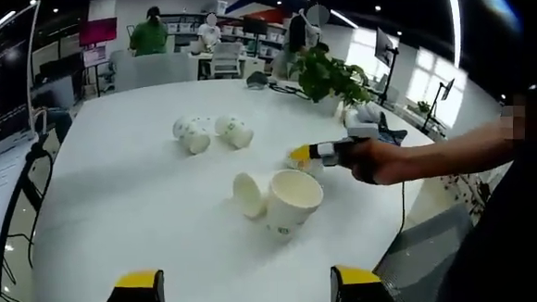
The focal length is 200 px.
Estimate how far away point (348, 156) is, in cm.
33.0
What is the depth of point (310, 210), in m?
0.23
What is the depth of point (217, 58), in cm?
256.3
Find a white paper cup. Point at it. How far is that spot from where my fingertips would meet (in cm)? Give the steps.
Where the fingertips would meet: pixel (241, 255), depth ≈ 12.4 cm
White paper cup: pixel (250, 186), depth ≈ 30.7 cm
Ahead = object depth − fingertip depth = 30.7 − 12.4 = 18.3 cm
Right of the fingertips ≈ 1.0 cm
Down from the fingertips ≈ -4.0 cm
Straight-line distance = √(ahead² + right² + down²) = √(18.3² + 1.0² + (-4.0)²) = 18.8 cm
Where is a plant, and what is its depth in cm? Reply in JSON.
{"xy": [324, 75], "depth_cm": 68.4}
